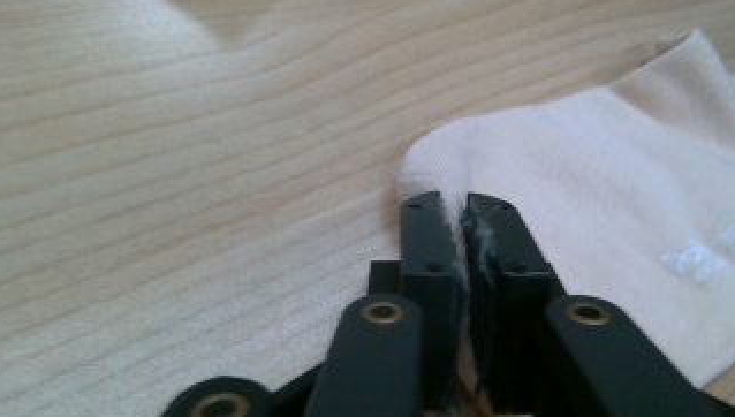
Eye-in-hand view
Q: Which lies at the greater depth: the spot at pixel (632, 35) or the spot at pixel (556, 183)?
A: The spot at pixel (632, 35)
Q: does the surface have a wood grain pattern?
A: yes, it does
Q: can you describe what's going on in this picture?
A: a black two-fingered gripper reaches in from the bottom and its fingers are closed at the edge of a pale, pinkish-white piece of cloth. the cloth lies on a light wood-grain surface and has a small white mark on it.
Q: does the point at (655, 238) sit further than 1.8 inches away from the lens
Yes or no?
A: Yes
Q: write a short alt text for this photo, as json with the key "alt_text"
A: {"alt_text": "a black robot gripper at the edge of a pale cloth on a light wood surface"}
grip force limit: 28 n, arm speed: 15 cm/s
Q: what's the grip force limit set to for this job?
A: 28 n
